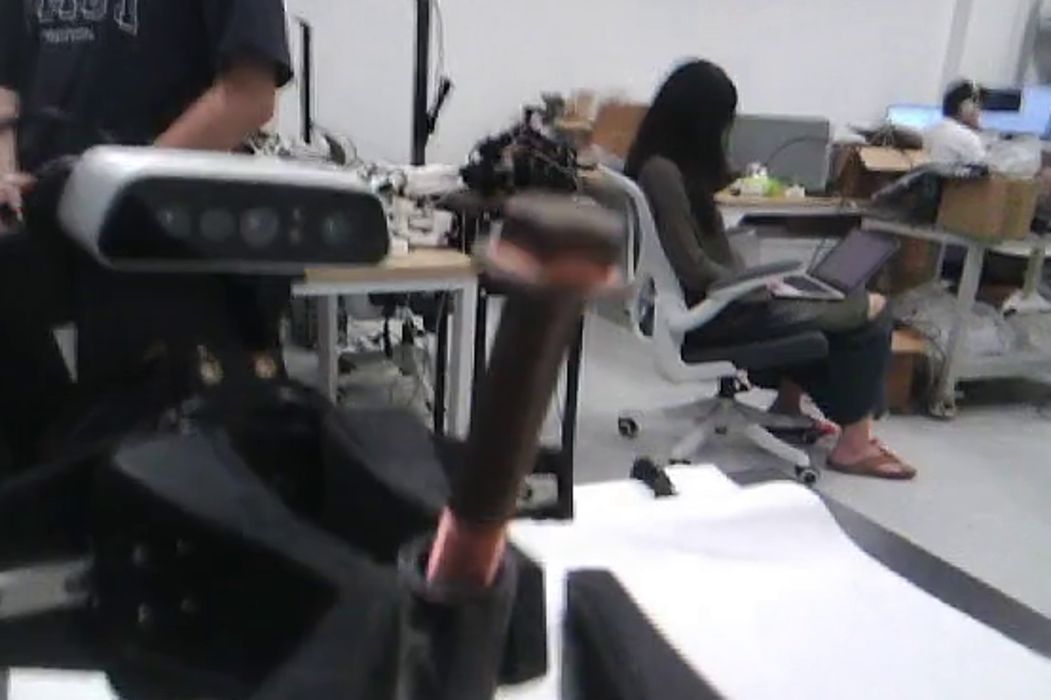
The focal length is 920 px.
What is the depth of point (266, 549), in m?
0.151
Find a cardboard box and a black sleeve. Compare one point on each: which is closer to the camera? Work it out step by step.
Cardboard box: at (993, 207), depth ~ 331.0 cm
Black sleeve: at (243, 8), depth ~ 119.9 cm
Depths: 119.9 < 331.0
Closer to the camera: black sleeve
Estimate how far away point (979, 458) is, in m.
3.031
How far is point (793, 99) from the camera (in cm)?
486.4
